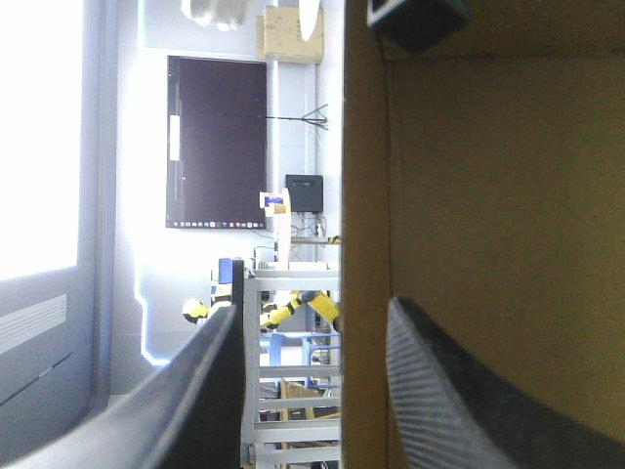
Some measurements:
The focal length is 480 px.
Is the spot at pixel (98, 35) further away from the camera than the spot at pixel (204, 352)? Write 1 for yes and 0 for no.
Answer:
1
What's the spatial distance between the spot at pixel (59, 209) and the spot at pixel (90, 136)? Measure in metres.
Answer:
0.93 meters.
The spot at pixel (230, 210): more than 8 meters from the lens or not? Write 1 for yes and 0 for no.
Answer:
0
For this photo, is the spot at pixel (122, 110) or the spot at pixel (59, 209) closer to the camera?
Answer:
The spot at pixel (59, 209).
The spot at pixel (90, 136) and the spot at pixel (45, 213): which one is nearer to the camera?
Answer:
The spot at pixel (45, 213).
